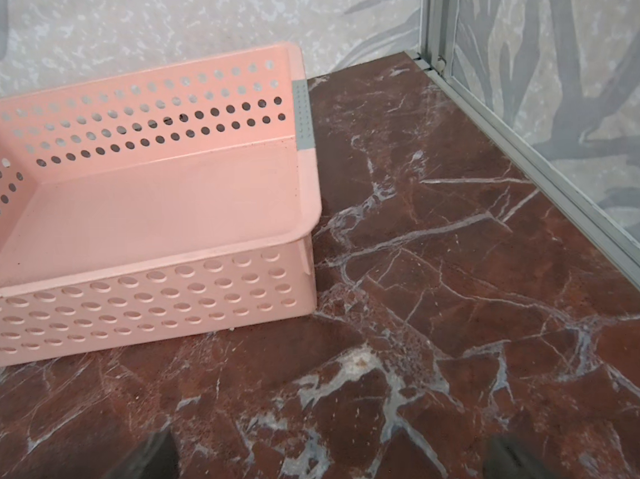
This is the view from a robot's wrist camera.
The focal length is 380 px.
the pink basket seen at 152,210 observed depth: 33cm.
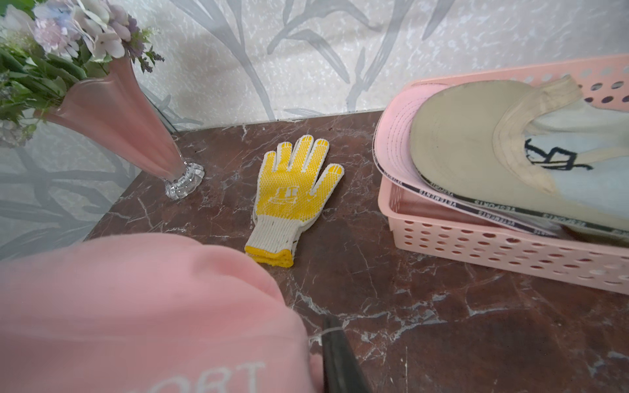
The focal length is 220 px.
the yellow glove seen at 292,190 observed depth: 35cm.
